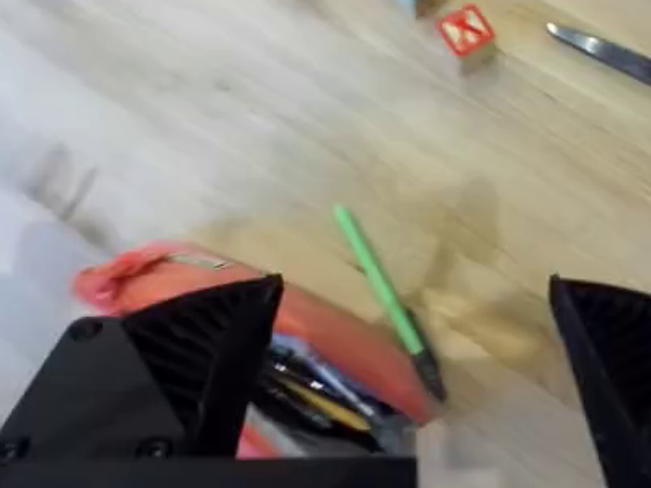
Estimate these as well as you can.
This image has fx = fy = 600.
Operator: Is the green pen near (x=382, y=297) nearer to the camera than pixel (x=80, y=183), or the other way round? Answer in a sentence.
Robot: Of pixel (x=80, y=183) and the green pen near (x=382, y=297), the shallower in depth is the green pen near (x=382, y=297).
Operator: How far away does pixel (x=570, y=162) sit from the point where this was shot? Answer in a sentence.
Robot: From the lens, pixel (x=570, y=162) is about 0.385 metres away.
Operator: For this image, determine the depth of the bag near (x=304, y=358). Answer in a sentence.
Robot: The bag near (x=304, y=358) sits 0.365 metres from the camera.
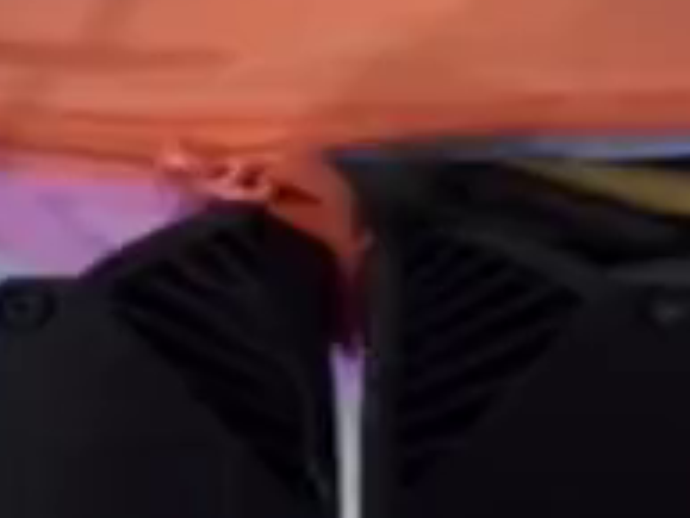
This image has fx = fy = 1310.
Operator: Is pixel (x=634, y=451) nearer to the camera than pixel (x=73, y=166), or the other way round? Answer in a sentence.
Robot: Of pixel (x=73, y=166) and pixel (x=634, y=451), the shallower in depth is pixel (x=634, y=451).
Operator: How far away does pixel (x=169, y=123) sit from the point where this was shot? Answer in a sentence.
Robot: From the lens, pixel (x=169, y=123) is about 0.201 metres away.
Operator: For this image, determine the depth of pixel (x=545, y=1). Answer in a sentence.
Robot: Pixel (x=545, y=1) sits 0.221 metres from the camera.
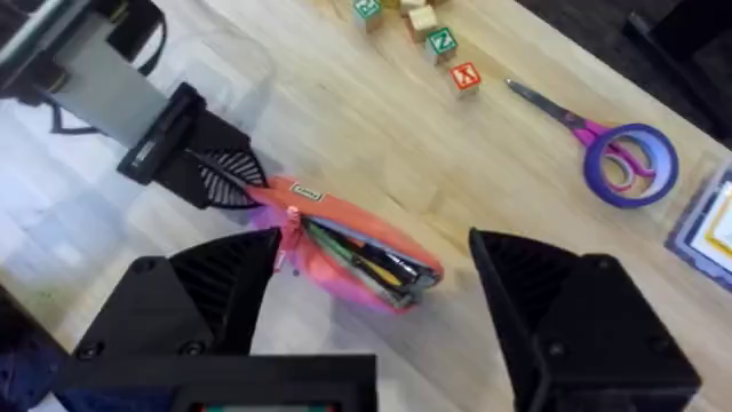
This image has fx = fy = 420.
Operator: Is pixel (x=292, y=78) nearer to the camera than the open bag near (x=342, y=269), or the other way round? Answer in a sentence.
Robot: Of the open bag near (x=342, y=269) and pixel (x=292, y=78), the shallower in depth is the open bag near (x=342, y=269).
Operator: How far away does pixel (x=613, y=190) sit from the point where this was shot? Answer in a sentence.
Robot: From the lens, pixel (x=613, y=190) is about 0.497 metres away.
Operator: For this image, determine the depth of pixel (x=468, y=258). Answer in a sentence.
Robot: Pixel (x=468, y=258) sits 0.495 metres from the camera.
